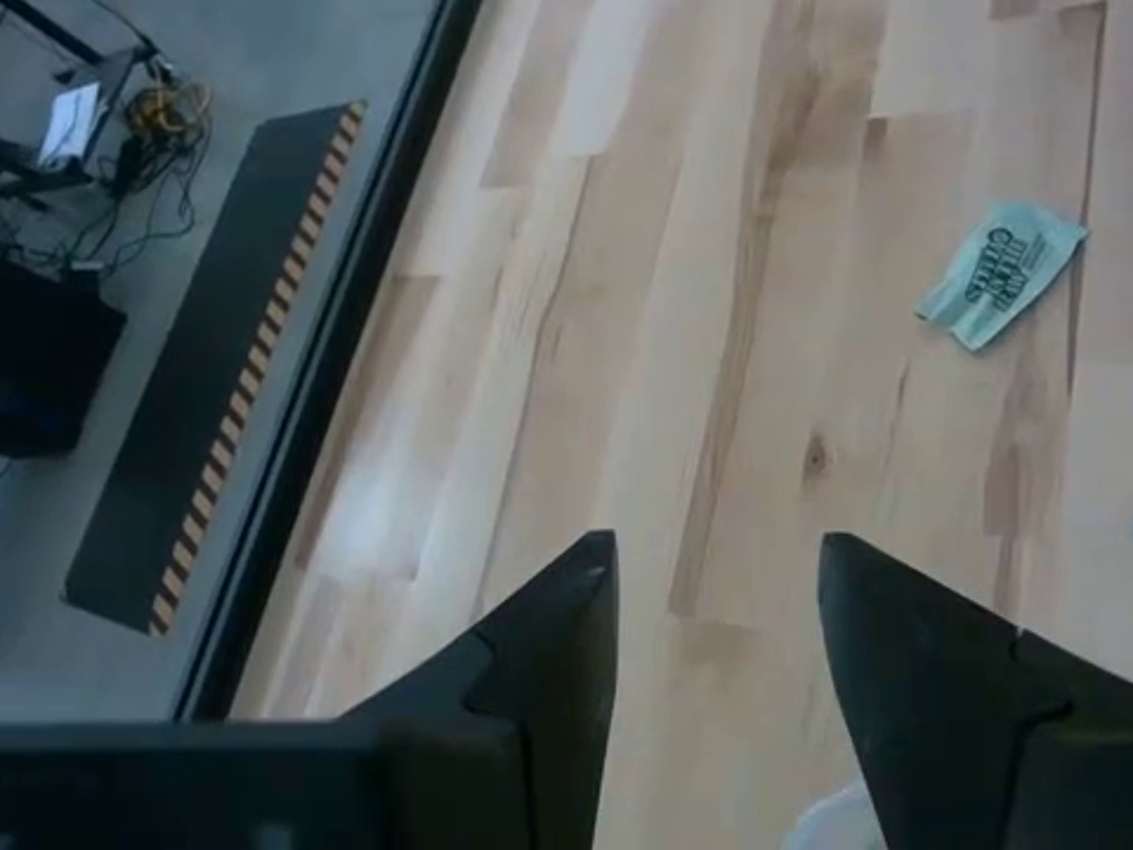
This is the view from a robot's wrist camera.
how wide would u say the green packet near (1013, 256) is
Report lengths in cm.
Just about 3.1 cm.

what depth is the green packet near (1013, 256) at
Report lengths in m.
Maybe 0.273 m.

